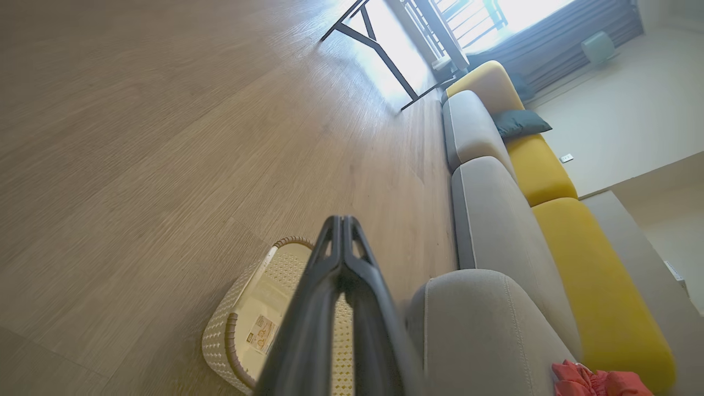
Point to any seat.
[484, 330]
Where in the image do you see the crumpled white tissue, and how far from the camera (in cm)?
I don't see a crumpled white tissue.
Give a pixel on the clothing, and its distance along the optical axis in cm.
[591, 381], 50.8 cm
